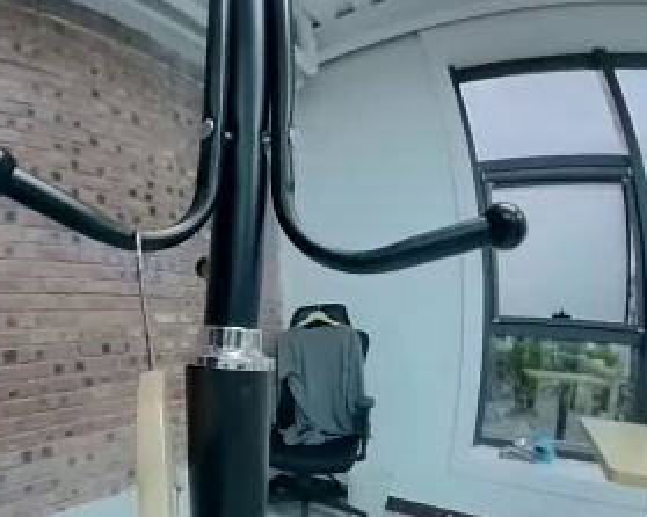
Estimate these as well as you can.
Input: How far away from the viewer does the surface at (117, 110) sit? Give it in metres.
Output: 1.376 metres.
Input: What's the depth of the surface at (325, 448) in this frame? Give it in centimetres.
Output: 168.3 centimetres.
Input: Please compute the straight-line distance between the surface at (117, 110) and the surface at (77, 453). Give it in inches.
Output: 56.9 inches.
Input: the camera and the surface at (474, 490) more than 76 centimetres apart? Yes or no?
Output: Yes.
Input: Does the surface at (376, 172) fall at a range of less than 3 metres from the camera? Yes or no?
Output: Yes.
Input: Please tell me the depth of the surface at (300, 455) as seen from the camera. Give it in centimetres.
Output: 160.5 centimetres.
